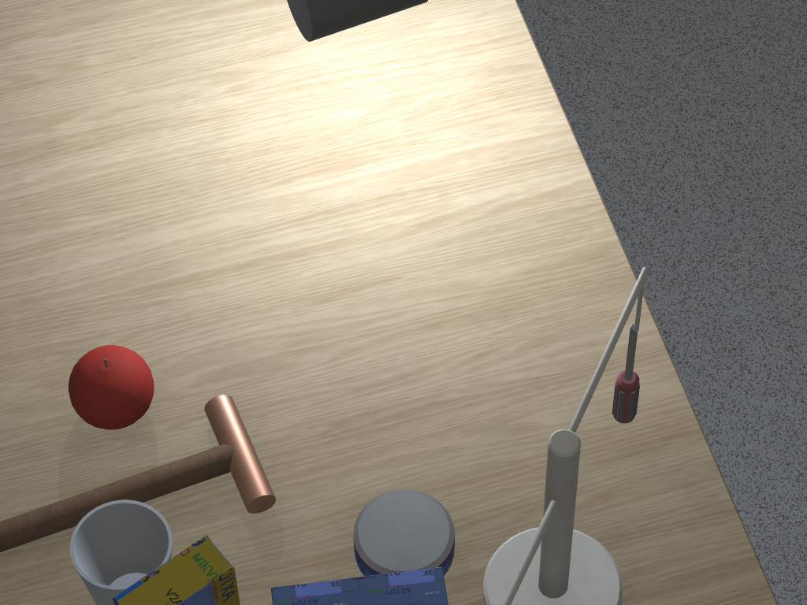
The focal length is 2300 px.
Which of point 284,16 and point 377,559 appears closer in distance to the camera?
point 377,559

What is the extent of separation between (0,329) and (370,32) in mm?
489

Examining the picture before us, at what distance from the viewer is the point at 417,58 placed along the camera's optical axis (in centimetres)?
227.8

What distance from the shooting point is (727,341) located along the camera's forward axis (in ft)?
10.525

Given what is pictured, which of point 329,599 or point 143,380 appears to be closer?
point 329,599

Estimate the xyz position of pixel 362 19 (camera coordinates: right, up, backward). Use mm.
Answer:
(-34, 232, -1887)

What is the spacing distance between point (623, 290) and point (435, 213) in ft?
0.637

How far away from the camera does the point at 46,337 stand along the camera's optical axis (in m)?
2.090

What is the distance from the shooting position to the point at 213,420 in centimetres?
201.2

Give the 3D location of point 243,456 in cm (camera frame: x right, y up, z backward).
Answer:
(-13.8, -13.3, -198.3)

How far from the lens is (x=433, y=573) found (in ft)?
6.089

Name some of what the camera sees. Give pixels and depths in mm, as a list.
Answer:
- screwdriver (627, 386): 1940 mm
- hammer (159, 481): 1973 mm

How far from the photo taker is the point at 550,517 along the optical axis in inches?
69.96

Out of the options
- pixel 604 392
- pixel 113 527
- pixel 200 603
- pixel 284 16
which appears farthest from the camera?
pixel 284 16

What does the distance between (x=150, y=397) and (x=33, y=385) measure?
4.82 inches

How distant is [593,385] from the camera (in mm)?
1768

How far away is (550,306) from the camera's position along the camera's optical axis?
2.102m

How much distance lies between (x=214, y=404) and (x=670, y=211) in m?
1.454
